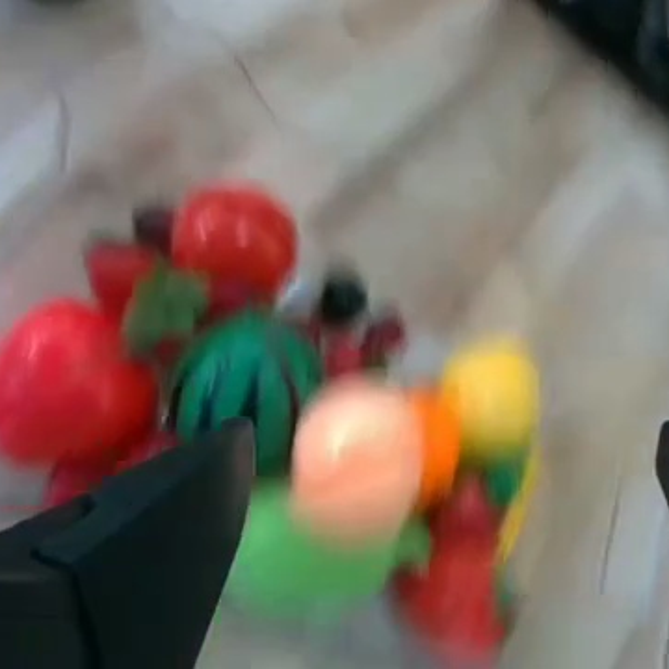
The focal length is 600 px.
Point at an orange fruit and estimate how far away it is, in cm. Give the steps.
Pixel: (433, 409)
Edge pixels: (434, 390), (440, 499)
Size in pixels = √((440 − 434)² + (499 − 390)²) = 109 px
Physical size ≈ 4.8 cm
Distance from the camera = focal length × physical size / size in pixels = 600 × 4.8 / 109 = 26.4 cm
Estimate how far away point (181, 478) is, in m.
0.079
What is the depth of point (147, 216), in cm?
27.1
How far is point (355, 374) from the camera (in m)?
0.276
